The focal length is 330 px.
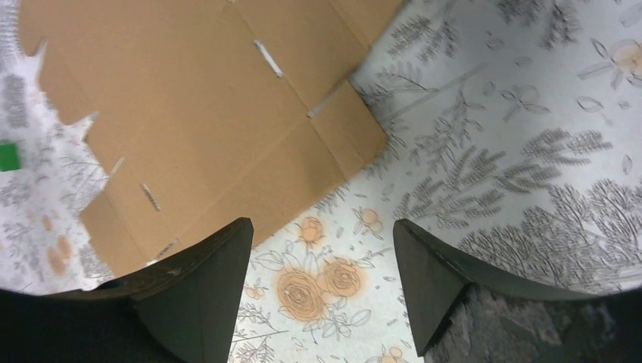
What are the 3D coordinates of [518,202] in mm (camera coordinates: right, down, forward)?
(100, 9, 167)

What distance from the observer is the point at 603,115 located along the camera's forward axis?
144 millimetres

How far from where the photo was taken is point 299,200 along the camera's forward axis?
227mm

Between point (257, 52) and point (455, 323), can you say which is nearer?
point (455, 323)

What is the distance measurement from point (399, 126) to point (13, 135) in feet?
1.520

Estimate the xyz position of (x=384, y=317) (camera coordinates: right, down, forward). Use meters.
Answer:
(0.041, 0.089, 0.219)

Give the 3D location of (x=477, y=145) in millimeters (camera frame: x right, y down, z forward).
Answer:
(80, -21, 170)

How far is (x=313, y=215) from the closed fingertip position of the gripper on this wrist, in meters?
0.076

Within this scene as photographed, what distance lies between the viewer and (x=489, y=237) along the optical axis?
0.178 meters

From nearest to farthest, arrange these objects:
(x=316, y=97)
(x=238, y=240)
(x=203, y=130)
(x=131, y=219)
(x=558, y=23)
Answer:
(x=238, y=240) → (x=558, y=23) → (x=316, y=97) → (x=203, y=130) → (x=131, y=219)

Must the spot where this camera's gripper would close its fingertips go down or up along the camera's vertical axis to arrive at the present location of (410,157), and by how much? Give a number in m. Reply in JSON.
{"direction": "up", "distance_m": 0.034}

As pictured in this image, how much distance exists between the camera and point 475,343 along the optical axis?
0.223 ft

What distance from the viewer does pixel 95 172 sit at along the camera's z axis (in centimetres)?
33.0

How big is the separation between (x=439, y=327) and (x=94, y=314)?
3.14 inches

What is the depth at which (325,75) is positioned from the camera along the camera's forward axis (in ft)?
0.645

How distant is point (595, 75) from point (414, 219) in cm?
10.8

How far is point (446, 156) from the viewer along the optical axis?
0.583 feet

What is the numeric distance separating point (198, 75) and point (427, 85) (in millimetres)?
163

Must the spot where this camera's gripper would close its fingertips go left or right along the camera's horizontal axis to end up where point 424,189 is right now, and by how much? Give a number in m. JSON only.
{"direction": "right", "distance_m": 0.058}

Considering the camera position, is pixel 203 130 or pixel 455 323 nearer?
pixel 455 323

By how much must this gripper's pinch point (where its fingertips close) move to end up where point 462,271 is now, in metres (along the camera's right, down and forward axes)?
(0.037, 0.004, -0.064)

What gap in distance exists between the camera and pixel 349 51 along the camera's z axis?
187mm

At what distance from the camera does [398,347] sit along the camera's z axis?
22.0cm

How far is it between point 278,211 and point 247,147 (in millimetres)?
51

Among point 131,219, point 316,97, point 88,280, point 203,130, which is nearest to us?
point 316,97

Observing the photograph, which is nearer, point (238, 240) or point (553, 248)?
point (238, 240)

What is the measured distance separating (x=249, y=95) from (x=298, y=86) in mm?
39
